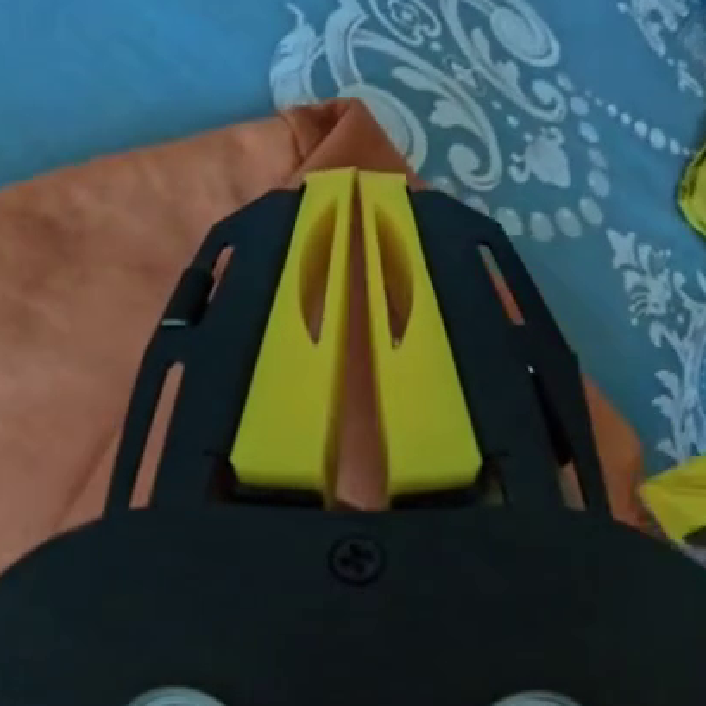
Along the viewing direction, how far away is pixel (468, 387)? 7.9 centimetres
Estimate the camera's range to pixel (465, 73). 32.8 centimetres
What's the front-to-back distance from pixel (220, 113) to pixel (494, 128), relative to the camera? 7.6 centimetres
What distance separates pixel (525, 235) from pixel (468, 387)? 28.1 centimetres
